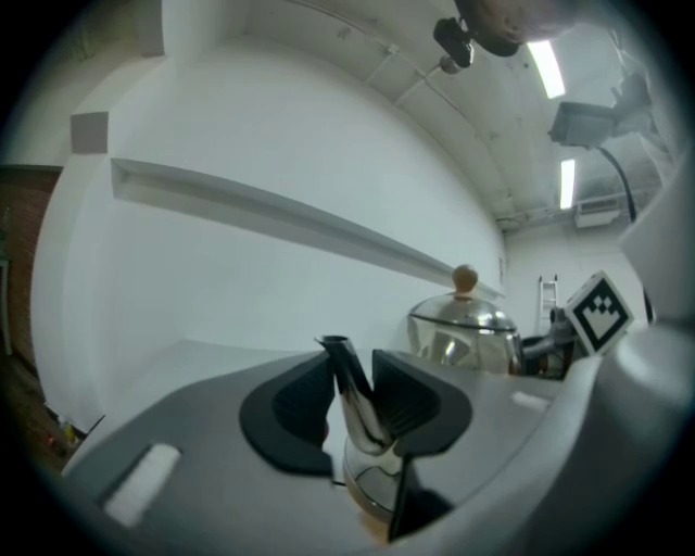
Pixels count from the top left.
The image puts the spout seen at 353,396 at a depth of 9cm.
With pixel 300,138 set to zero depth, pixel 437,260 sits at 53cm.
The vector from pixel 437,260 to the spout seen at 353,396 has a length of 135cm.
